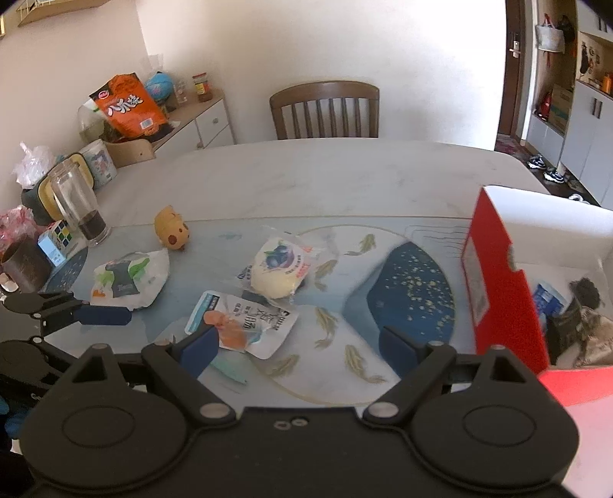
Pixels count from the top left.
Tell me the depth offset from the point at (86, 262) to the wooden chair at (325, 91). Give it in centimetres.
Answer: 55.9 centimetres
Tell me how much more distant the orange bag at (128, 105) is than the red box at (502, 291). Give it in centimetres.
Answer: 41.2 centimetres
What's the depth of the puzzle cube at (57, 237) in this frame? Give it in centimetres.
Answer: 44.1 centimetres
Where along the depth axis is the pouch at (245, 323), counting from the camera? Give it in centimetres.
Answer: 27.9 centimetres
What's the 3D distance the red box at (502, 291) to the pouch at (245, 323)? Give it in centimetres.
Answer: 24.1 centimetres
Is the point at (479, 124) less than 50 centimetres from the camera? True or false?
Answer: false
